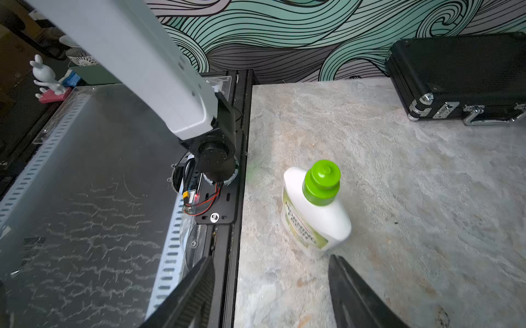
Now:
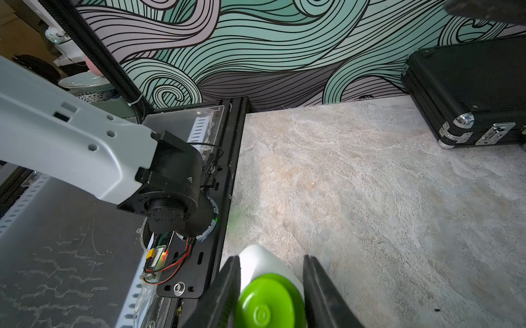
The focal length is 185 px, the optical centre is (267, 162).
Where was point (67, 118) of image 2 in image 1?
moved
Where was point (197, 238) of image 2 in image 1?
[224, 182]
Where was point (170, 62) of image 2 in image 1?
[183, 30]
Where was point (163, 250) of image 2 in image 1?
[194, 193]
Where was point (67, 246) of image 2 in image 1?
[103, 193]
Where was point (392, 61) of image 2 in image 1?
[379, 47]
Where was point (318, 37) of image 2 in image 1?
[321, 19]
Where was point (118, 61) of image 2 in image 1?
hidden
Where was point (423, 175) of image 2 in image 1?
[394, 139]
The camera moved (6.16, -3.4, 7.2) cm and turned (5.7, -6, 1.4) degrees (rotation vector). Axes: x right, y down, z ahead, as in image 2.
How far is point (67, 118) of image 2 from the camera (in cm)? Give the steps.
In image 1: it moved, so can't triangulate
Depth: about 14.3 cm
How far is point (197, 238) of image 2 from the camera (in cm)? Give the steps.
In image 1: (224, 182)
Lens distortion: small
Without the rotation = (224, 182) rotated by (-5.7, 6, -1.4) degrees = (244, 201)
Shift in x = 244 - 197 = 47 px
Pixels from centre = 244 - 267 = -23 px
Depth = (focal length * move right - pixels from centre * move ahead) / shift = (185 * 6.16 - (-23) * 7.2) / 47 = (1139.6 - (-165.6)) / 47 = 1305.2 / 47 = 27.8 cm
